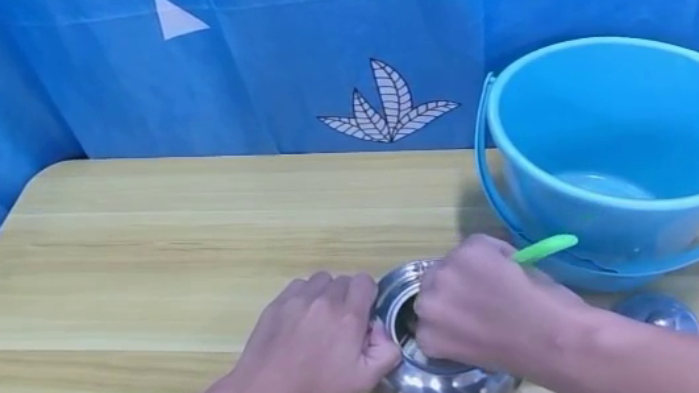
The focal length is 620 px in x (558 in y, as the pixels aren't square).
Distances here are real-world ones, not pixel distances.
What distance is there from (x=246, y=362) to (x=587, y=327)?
23.8cm

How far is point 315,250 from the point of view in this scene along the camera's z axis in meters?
0.629

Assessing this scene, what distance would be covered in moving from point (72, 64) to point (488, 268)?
0.497 metres

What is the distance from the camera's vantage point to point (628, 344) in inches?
12.11

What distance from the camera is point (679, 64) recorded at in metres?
0.520

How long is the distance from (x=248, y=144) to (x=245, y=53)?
0.142m

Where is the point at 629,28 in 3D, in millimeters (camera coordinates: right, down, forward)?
(256, -170, 547)

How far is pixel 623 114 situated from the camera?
0.561 meters

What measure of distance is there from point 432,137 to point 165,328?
349 mm

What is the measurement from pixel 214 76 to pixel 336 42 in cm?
14.0

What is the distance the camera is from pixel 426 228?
631 millimetres

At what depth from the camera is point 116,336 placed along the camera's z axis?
0.599 metres

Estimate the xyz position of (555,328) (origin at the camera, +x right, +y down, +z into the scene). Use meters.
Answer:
(0.105, 0.074, 0.322)

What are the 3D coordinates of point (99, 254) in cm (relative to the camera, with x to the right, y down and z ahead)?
(-25.8, 6.5, 65.8)

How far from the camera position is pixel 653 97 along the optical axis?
1.786 feet

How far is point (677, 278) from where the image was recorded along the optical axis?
55.9cm

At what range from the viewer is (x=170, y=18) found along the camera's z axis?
1.915 feet
